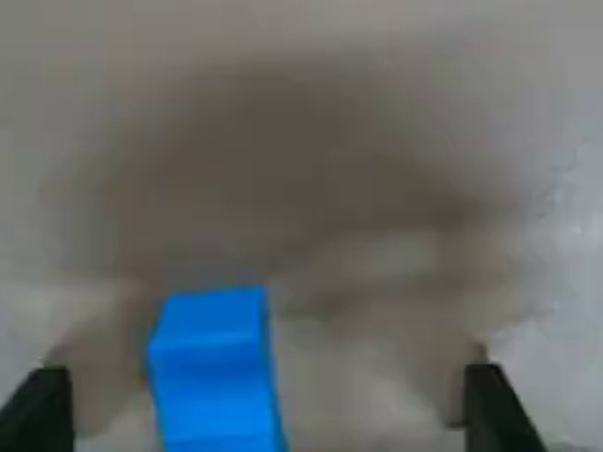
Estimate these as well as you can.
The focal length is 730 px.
* **the blue magnetic cube at (210,342) real width (cm):** 2
